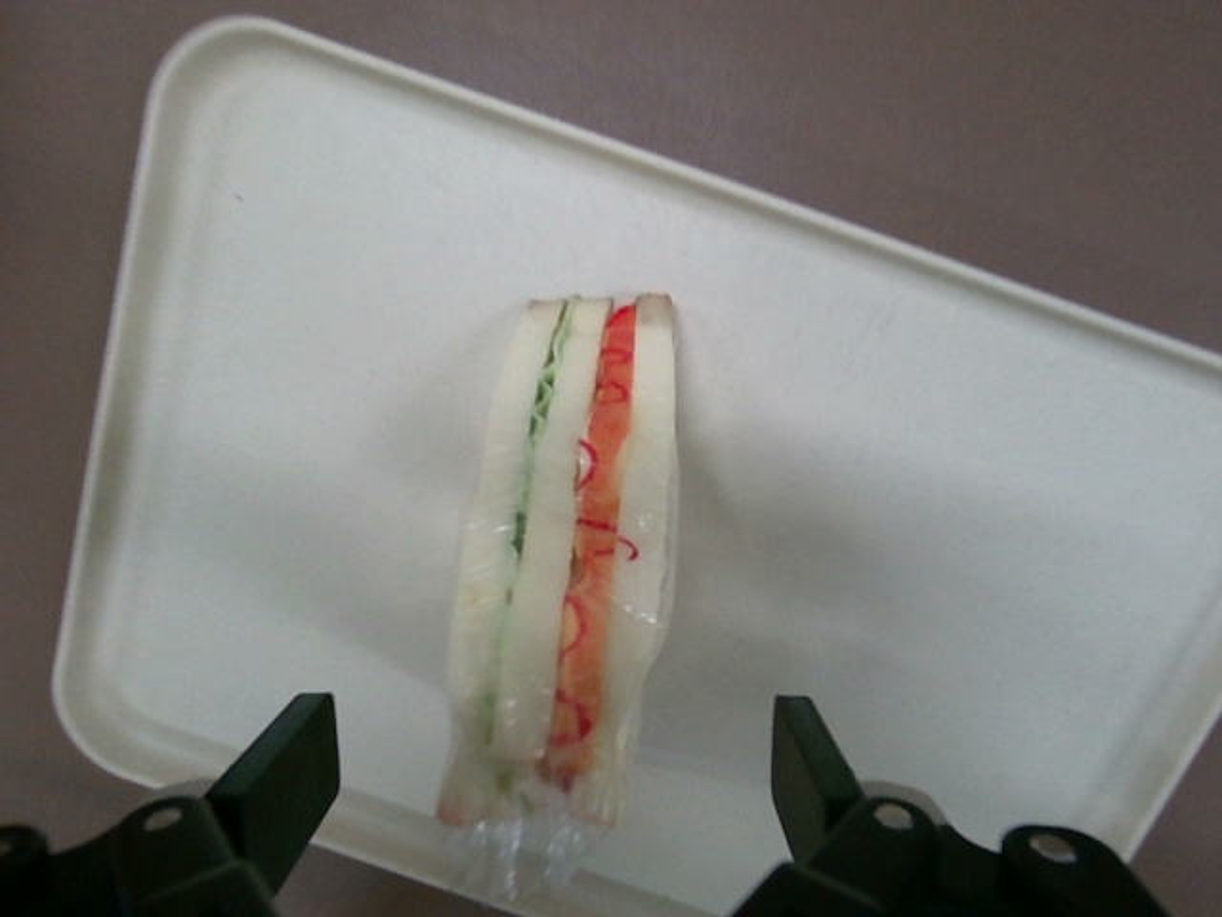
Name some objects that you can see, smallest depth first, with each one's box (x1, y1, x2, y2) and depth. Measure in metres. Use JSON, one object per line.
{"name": "wrapped sandwich", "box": [437, 294, 678, 894], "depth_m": 0.170}
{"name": "white tray", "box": [55, 19, 1222, 917], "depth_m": 0.240}

